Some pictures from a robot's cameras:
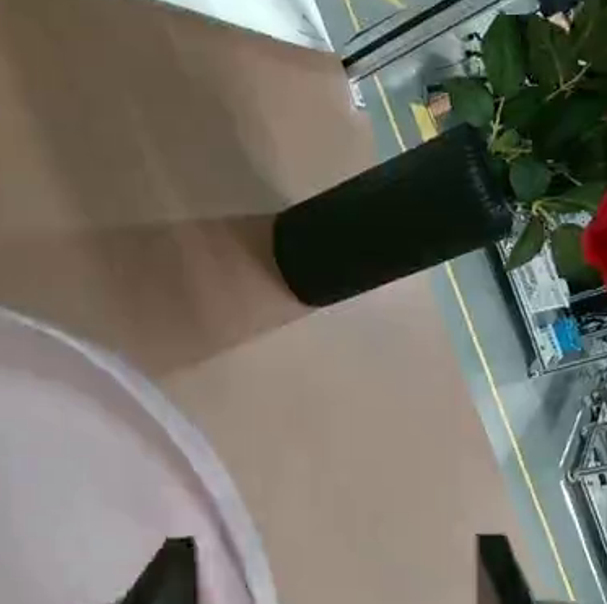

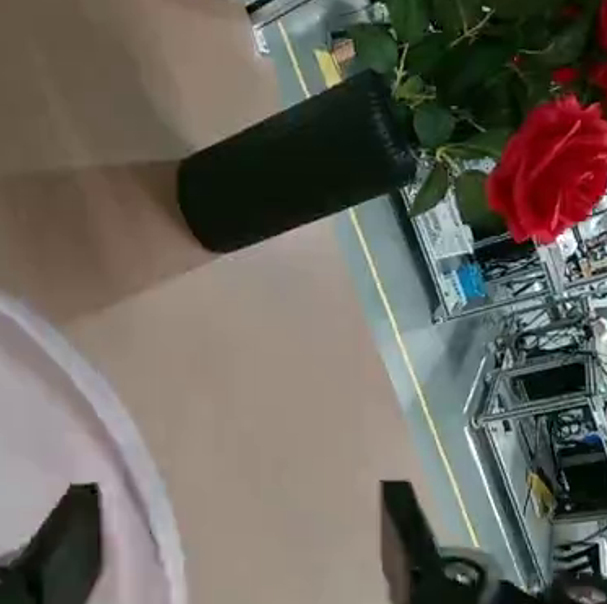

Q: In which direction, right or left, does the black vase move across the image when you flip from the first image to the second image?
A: left
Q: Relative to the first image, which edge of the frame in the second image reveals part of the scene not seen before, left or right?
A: right
